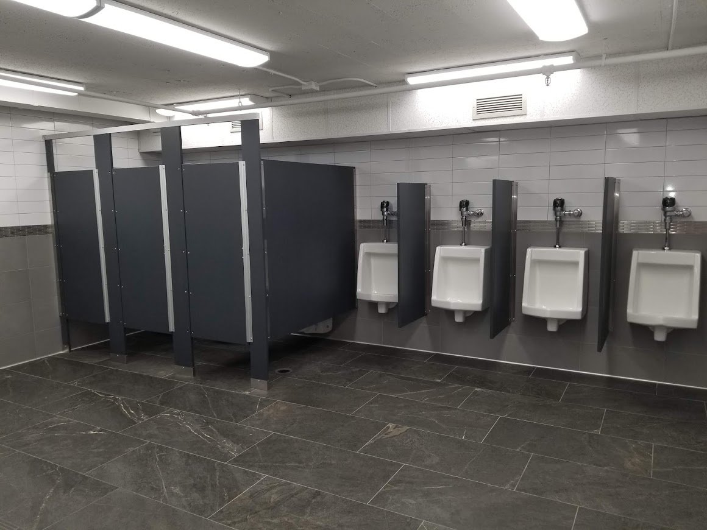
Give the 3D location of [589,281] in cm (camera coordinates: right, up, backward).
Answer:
(190, -14, -431)

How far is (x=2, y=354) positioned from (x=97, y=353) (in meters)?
0.78

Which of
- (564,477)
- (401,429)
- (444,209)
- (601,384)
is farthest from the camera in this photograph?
(444,209)

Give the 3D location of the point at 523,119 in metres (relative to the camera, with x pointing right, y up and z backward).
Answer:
(1.30, 1.12, -4.09)

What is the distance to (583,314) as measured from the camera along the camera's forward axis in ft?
13.9

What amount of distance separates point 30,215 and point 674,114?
5.44 metres

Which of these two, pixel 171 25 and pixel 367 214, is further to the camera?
pixel 367 214

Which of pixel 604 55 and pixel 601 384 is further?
pixel 601 384

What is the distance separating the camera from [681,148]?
3.90 m

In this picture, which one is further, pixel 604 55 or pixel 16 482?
pixel 604 55

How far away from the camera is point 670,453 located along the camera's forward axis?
118 inches

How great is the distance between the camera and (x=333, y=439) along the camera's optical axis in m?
3.27

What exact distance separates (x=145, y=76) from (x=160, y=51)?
2.64 feet

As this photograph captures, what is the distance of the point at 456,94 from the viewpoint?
14.1 feet

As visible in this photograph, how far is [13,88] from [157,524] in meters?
3.90

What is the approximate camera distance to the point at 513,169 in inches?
178

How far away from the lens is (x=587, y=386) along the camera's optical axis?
4086 millimetres

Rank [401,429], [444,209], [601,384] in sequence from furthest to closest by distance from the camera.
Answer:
[444,209] → [601,384] → [401,429]

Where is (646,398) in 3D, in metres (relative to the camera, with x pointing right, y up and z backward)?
(2.10, -0.95, -3.83)

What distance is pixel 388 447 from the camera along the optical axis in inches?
124

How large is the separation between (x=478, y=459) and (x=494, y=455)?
10cm

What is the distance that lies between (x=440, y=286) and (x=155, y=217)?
98.1 inches

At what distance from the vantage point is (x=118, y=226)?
15.5 ft
